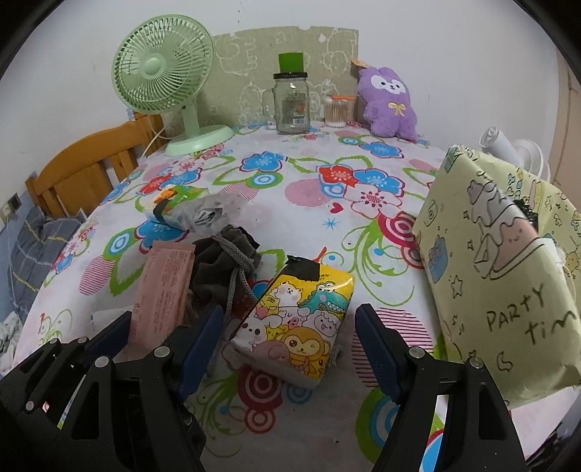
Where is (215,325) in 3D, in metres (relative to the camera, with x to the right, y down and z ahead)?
(-0.037, 0.039, 0.105)

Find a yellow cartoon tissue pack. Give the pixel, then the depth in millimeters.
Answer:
(298,320), 115 millimeters

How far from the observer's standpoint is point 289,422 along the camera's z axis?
0.315 ft

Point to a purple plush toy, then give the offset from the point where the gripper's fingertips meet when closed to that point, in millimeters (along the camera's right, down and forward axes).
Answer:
(389, 105), offset (221, -354, 255)

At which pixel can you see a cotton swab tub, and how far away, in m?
(336, 113), 0.451 m

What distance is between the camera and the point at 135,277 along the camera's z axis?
0.579 feet

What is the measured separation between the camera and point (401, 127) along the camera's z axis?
40.2 cm

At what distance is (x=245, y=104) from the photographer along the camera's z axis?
503 mm

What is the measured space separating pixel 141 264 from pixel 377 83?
0.571m

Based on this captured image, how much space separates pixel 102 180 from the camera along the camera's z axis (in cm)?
57.9

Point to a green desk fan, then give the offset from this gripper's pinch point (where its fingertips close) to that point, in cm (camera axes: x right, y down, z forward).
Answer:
(163, 76), offset (-22.2, -34.2, 13.1)

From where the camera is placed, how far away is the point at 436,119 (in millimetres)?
494

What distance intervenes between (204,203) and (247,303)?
78 millimetres

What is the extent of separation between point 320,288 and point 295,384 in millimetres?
58

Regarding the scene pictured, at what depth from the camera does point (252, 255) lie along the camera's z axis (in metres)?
0.158

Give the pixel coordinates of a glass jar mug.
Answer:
(291, 105)

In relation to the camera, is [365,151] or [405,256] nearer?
[405,256]

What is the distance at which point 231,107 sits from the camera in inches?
19.92

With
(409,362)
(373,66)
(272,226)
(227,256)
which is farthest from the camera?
(373,66)

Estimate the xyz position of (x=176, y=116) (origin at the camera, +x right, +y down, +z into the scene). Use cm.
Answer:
(-32.3, -38.2, 50.2)

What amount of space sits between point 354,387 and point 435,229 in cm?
12.1

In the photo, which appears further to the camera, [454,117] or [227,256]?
[454,117]
